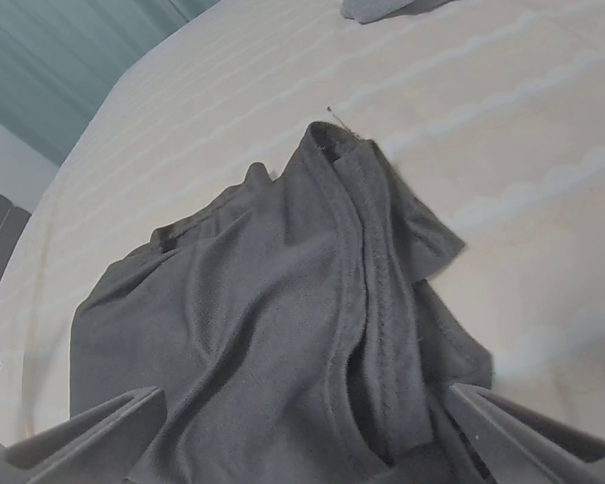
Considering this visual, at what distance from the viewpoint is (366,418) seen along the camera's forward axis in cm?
12.4

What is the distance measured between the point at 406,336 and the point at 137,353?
0.188 metres

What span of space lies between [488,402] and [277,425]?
3.89 inches

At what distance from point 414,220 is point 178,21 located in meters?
1.746

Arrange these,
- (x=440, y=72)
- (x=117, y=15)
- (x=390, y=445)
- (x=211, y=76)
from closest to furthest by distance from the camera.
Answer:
(x=390, y=445) < (x=440, y=72) < (x=211, y=76) < (x=117, y=15)

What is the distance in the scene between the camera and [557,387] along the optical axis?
0.101 meters

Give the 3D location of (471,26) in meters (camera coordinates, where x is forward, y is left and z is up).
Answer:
(0.234, -0.159, 0.201)

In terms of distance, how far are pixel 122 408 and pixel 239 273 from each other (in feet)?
0.433

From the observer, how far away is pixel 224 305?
191 millimetres

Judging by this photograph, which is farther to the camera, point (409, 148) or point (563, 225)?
point (409, 148)

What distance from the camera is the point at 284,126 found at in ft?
0.944

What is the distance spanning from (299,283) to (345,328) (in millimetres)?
40

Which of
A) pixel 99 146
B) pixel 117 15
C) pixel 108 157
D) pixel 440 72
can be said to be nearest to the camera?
pixel 440 72

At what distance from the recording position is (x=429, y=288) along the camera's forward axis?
151 mm

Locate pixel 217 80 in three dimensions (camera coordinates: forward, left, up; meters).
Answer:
(0.453, 0.135, 0.257)

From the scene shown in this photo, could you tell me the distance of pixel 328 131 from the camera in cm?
20.9

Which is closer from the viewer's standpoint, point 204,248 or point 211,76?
point 204,248

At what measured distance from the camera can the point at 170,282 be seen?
0.222 metres

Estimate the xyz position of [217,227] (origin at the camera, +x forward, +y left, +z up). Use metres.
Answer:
(0.240, 0.066, 0.011)

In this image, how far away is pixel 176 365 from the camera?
7.22 inches

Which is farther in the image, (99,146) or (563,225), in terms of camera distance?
(99,146)

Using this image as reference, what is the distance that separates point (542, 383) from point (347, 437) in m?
0.087

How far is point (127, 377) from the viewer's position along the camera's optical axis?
20.0cm
